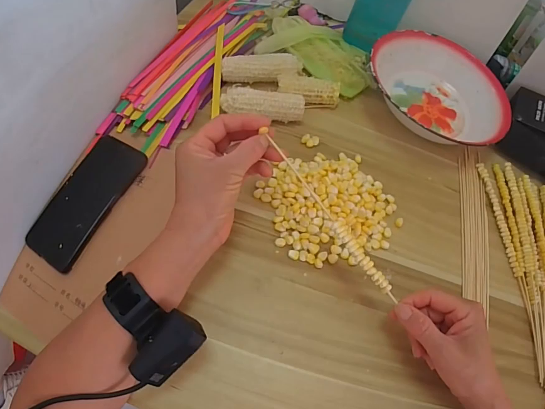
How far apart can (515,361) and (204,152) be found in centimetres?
41.2

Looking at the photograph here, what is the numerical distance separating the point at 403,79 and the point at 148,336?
0.481 meters

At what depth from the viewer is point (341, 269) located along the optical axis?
1.304 feet

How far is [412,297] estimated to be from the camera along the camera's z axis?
0.334m

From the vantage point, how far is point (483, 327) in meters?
0.295

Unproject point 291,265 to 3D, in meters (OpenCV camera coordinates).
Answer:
(0.020, 0.062, 0.392)

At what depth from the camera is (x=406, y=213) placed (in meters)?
0.434

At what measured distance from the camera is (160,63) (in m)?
0.497

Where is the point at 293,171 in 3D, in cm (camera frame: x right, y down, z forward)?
(2.4, -3.7, 43.5)

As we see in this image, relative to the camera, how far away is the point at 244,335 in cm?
35.1

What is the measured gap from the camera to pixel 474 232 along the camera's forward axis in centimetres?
42.7

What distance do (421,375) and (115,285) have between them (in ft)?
0.998

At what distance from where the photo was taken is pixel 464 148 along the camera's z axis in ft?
1.613

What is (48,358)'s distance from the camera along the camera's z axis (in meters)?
0.278

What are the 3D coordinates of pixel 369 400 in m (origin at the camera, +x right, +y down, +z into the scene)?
(0.089, 0.185, 0.321)

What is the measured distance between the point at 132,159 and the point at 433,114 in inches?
16.10

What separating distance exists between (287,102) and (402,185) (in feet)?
0.570

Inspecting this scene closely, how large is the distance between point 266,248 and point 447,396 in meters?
0.246
